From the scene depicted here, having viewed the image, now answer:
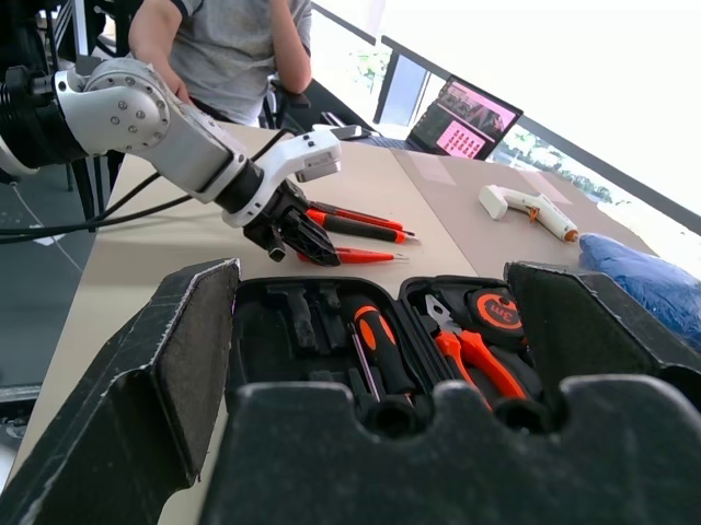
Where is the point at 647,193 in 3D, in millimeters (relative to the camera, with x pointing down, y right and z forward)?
(-139, 596, 849)

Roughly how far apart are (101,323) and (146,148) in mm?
130

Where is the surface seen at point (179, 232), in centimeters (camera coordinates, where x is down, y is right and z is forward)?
(-3.0, -16.0, 41.3)

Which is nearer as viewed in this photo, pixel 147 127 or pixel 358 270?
pixel 147 127

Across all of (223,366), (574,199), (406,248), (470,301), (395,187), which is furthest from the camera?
(574,199)

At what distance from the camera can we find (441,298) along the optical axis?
40.0 cm

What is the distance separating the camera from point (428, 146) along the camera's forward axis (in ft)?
3.818

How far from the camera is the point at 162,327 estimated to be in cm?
6.4

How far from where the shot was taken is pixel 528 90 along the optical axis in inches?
43.71

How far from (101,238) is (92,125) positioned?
126mm

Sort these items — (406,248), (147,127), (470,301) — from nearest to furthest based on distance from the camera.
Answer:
(147,127) < (470,301) < (406,248)

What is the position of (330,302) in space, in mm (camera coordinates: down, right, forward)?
(32, -13, 354)

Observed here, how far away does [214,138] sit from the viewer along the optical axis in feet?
1.067

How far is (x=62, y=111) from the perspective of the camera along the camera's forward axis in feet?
0.907

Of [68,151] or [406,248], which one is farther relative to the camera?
[406,248]

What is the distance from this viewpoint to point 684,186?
0.798m

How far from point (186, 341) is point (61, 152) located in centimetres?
29.3

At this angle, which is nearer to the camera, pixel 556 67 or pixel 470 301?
pixel 470 301

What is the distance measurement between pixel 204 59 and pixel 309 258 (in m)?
0.874

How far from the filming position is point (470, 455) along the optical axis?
4.4 centimetres

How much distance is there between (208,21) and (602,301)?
1176mm

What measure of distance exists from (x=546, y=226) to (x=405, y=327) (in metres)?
0.396

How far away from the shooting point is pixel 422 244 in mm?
514
